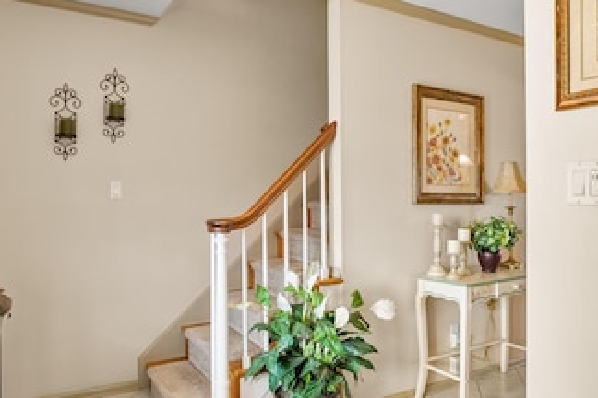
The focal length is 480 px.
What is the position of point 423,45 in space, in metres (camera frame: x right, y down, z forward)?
(0.76, -0.93, 2.87)

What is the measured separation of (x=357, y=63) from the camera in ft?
8.64

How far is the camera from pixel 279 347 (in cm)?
216

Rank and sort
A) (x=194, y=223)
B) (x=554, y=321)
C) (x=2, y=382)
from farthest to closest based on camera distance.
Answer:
(x=194, y=223) > (x=2, y=382) > (x=554, y=321)

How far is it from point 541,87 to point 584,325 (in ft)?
1.93

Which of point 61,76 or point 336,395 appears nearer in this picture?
point 336,395

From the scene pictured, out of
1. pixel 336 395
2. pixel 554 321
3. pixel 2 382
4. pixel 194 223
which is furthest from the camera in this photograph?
pixel 194 223

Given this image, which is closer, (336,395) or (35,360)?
(336,395)

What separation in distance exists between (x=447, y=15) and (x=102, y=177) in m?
2.32

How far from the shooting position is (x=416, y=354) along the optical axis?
2.86 m

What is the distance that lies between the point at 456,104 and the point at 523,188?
0.70 meters

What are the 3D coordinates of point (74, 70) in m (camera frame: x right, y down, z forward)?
(-1.30, -0.75, 2.91)

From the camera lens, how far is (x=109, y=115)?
296 centimetres

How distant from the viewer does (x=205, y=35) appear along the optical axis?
328 cm

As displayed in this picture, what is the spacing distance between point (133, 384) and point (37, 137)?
1573 millimetres

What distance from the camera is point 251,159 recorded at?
347cm

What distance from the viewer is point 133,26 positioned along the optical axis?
3.06 metres

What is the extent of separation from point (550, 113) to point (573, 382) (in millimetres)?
653

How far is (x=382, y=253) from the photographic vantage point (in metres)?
2.73

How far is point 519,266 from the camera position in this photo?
3.06 meters

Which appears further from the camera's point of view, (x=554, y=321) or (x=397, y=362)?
(x=397, y=362)

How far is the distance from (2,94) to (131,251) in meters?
1.12

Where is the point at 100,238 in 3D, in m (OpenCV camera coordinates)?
(-1.18, 0.24, 2.97)
